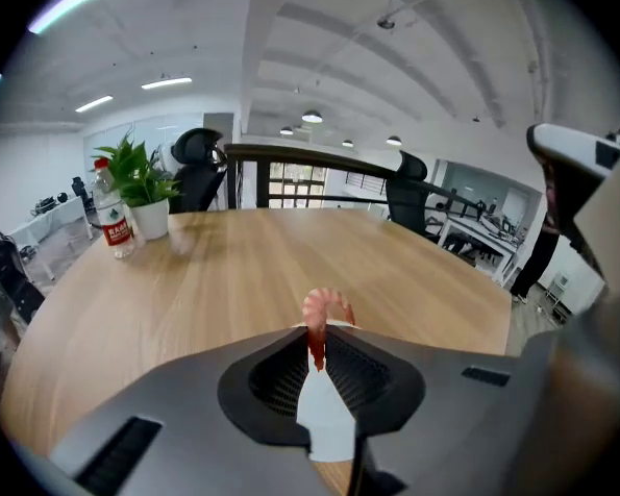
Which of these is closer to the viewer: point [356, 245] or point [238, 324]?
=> point [238, 324]
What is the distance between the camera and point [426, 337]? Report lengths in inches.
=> 7.3
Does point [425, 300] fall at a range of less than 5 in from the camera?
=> no
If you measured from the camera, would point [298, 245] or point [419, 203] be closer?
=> point [298, 245]
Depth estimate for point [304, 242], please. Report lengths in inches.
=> 16.2
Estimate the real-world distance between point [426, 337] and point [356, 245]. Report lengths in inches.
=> 11.5
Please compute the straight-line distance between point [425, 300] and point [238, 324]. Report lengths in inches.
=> 13.1
